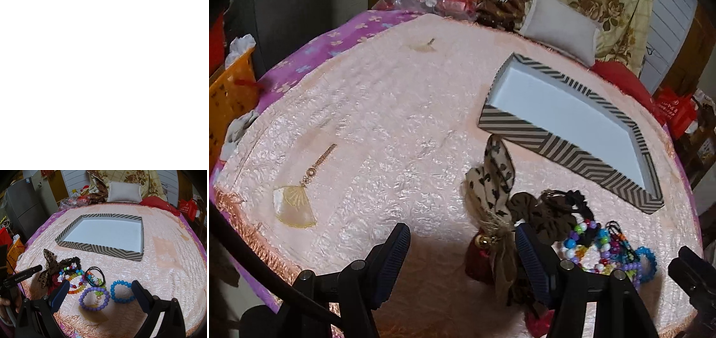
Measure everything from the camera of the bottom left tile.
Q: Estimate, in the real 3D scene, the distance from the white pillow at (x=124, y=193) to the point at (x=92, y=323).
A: From the white pillow at (x=124, y=193) to the point at (x=92, y=323) it is 105.3 cm.
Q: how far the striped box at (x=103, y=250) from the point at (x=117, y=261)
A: The vector from the striped box at (x=103, y=250) to the point at (x=117, y=261) has a length of 5.1 cm.
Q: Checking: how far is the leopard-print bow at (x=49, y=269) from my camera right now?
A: The scene depth at the leopard-print bow at (x=49, y=269) is 20.9 cm.
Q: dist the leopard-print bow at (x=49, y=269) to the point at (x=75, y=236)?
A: Measured in 3D, the distance from the leopard-print bow at (x=49, y=269) to the point at (x=75, y=236) is 18.9 cm.
